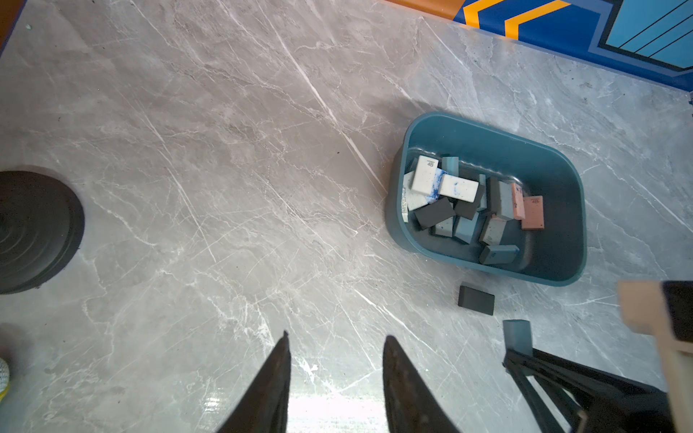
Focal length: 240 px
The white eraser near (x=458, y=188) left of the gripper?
no
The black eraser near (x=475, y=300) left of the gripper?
no
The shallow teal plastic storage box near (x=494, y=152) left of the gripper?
no
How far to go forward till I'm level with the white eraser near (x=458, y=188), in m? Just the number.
0.226
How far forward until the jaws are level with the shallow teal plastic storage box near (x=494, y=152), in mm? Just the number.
268
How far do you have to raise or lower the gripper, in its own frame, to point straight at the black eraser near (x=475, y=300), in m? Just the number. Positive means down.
0.146
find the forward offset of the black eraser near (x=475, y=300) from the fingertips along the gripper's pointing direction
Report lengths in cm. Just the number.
16.8
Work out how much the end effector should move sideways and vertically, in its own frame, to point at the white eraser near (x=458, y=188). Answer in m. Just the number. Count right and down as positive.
[0.152, 0.025]
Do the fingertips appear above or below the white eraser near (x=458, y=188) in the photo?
below
